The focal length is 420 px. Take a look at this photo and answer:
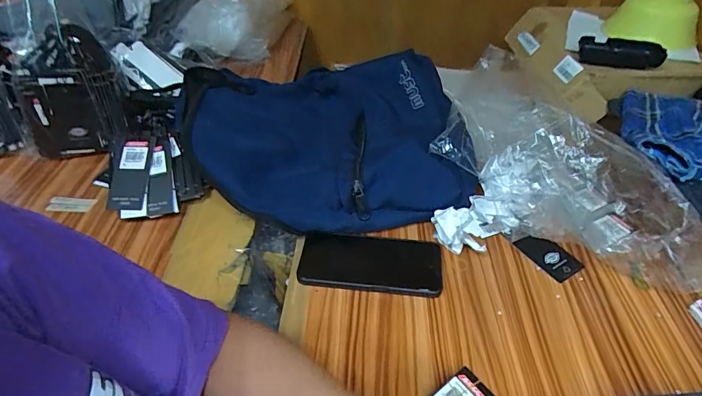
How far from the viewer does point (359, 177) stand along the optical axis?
523mm

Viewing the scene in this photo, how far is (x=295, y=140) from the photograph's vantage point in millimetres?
655

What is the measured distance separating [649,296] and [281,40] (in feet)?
2.906

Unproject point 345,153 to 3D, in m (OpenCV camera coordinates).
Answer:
(-0.008, -0.065, 0.602)

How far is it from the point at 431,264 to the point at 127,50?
614mm

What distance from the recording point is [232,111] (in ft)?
2.077

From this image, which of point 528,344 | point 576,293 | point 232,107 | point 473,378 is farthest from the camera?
point 232,107

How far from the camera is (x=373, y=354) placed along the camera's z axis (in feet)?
1.411

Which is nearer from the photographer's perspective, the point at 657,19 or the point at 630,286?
the point at 630,286

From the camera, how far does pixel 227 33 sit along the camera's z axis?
0.922m

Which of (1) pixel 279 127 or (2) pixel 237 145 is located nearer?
(2) pixel 237 145

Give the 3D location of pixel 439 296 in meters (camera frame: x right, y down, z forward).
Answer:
(0.103, 0.114, 0.481)

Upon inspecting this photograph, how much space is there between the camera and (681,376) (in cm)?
42.3

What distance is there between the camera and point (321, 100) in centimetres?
72.4

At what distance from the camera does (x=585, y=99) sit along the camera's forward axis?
608 mm

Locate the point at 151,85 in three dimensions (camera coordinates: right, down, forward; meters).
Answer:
(-0.338, -0.190, 0.703)

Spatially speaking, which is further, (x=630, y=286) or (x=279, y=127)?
(x=279, y=127)

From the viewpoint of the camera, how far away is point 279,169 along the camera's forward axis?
591mm

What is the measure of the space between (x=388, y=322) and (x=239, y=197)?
23.7cm

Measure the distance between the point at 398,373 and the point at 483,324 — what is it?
0.112 meters

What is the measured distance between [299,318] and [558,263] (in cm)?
32.7

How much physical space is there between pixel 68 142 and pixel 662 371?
828 mm

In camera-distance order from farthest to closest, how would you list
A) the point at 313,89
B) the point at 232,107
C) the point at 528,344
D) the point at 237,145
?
the point at 313,89
the point at 232,107
the point at 237,145
the point at 528,344
